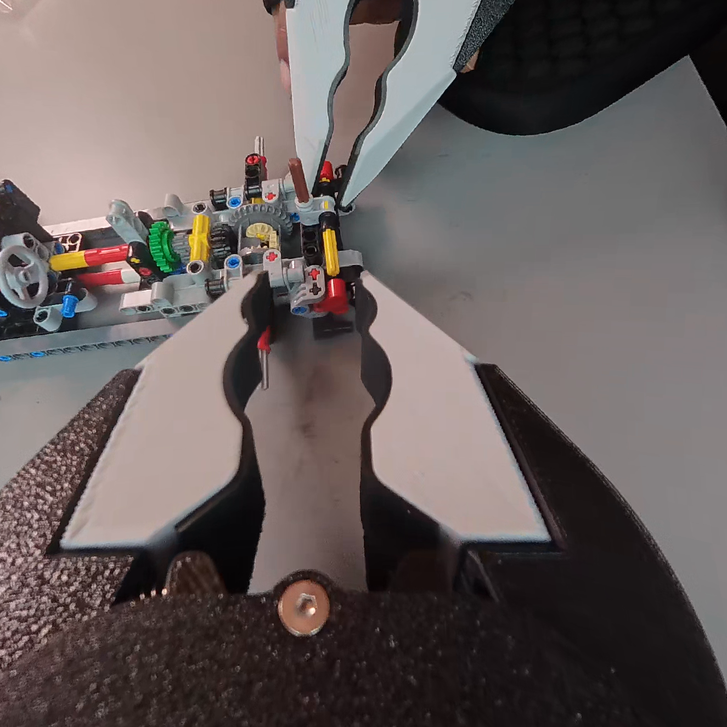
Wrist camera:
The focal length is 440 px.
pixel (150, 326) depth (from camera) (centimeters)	18.6
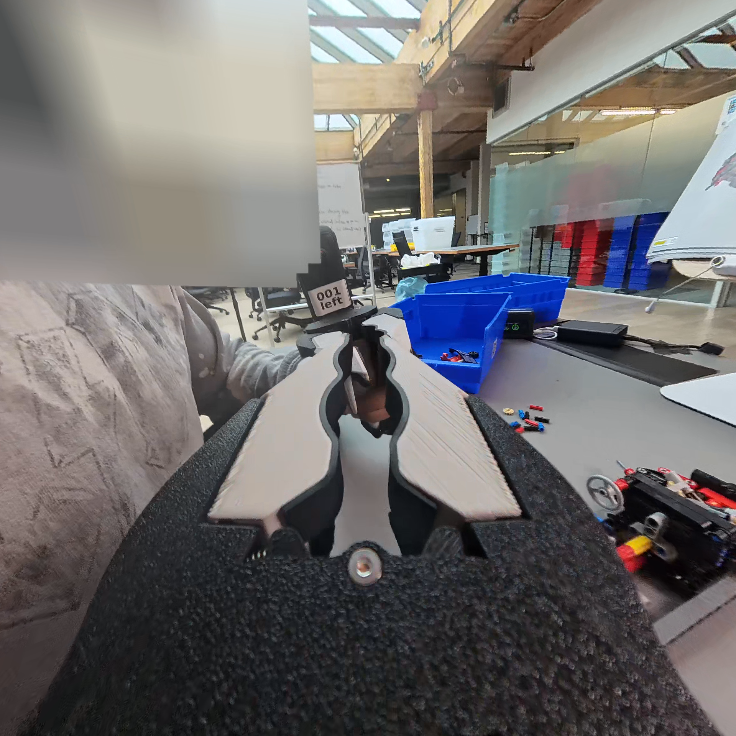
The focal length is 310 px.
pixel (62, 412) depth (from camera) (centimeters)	14.2
